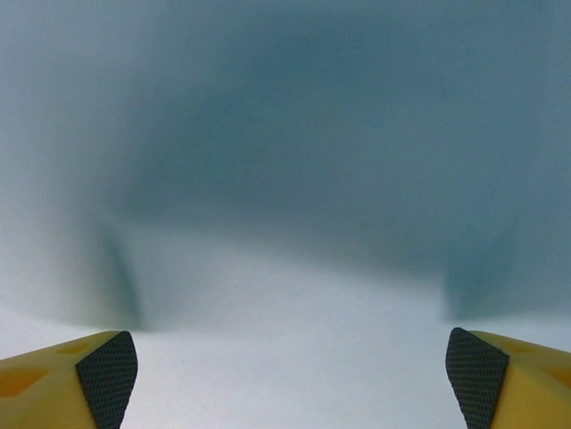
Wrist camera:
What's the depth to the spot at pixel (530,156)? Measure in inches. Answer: 3.4 in
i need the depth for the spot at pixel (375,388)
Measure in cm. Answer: 11.2 cm
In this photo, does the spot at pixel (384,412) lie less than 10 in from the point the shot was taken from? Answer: Yep
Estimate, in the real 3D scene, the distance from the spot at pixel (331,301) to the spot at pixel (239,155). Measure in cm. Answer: 4.8 cm
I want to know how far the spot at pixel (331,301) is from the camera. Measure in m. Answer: 0.100 m
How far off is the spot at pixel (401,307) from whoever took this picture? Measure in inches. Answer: 4.0 in
